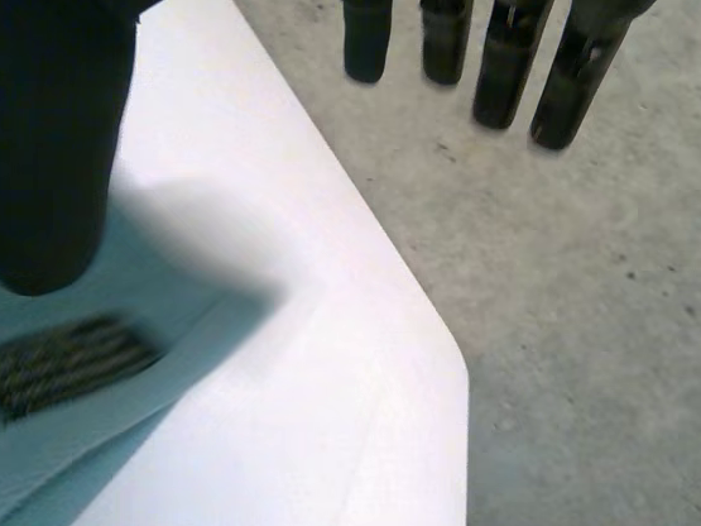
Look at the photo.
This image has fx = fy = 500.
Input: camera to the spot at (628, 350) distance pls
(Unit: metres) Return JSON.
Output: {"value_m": 0.575}
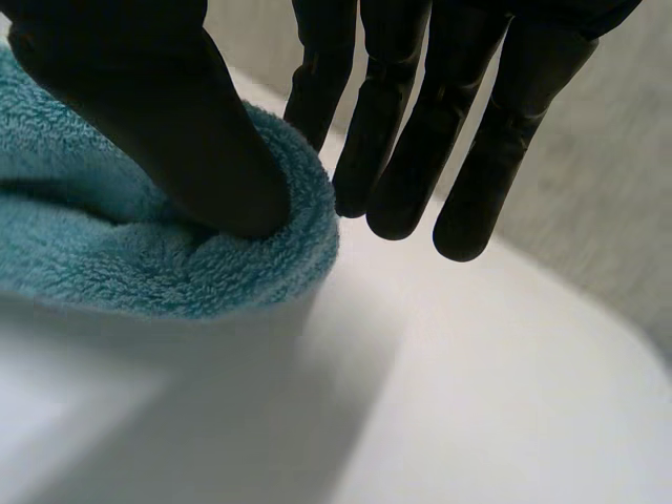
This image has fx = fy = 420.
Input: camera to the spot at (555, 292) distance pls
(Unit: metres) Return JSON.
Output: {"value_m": 0.560}
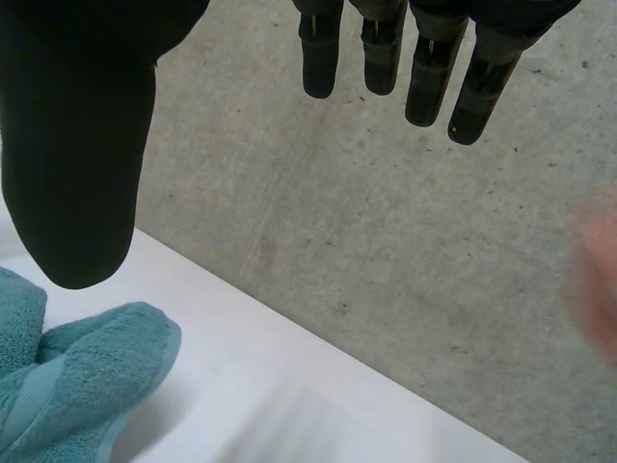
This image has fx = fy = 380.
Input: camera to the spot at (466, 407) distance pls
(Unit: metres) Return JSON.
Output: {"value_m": 0.652}
